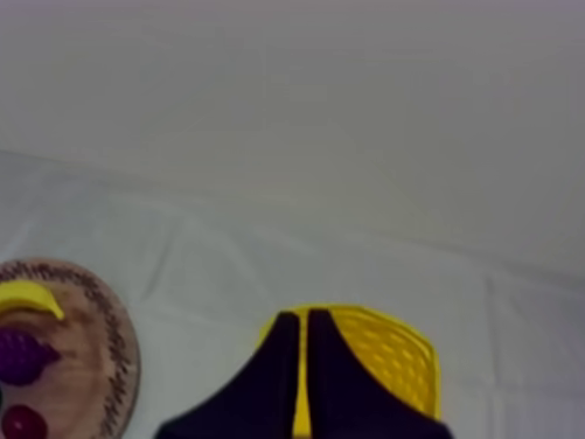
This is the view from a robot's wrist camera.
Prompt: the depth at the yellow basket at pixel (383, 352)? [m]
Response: 0.468

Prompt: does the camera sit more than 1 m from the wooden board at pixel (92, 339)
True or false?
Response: False.

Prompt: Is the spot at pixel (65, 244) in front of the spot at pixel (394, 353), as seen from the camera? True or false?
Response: False.

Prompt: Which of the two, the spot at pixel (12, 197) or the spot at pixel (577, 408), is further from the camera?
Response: spot at pixel (12, 197)

